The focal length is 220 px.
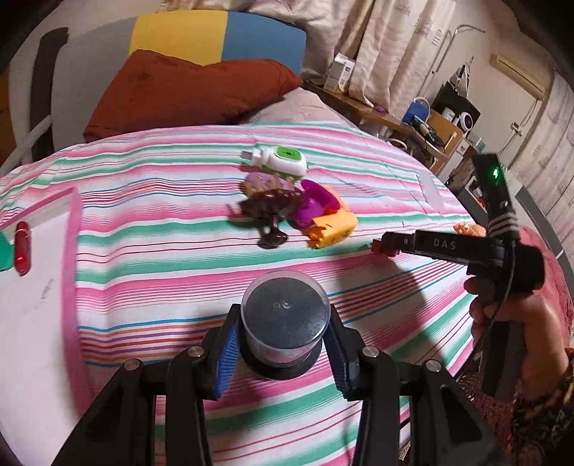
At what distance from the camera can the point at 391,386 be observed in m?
0.056

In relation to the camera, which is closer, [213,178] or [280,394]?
[280,394]

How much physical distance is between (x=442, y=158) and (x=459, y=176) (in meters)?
0.873

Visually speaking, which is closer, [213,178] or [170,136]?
[213,178]

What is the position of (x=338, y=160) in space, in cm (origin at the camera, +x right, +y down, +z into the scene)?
(11.4, -18.3, 41.2)

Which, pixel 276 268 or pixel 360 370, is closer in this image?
pixel 360 370

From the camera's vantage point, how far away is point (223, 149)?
0.323m

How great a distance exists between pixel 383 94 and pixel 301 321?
4.828ft

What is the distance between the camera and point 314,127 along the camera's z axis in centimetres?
48.7

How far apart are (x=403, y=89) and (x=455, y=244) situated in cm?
167.1

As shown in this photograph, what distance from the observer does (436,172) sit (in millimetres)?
1652

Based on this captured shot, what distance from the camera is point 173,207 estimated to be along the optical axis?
0.217 m

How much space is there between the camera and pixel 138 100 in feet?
1.062

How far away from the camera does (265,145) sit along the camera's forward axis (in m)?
0.358

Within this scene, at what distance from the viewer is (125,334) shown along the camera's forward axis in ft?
0.430

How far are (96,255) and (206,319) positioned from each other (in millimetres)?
136

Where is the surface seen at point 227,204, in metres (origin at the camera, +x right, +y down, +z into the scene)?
(-0.063, -0.053, 0.247)
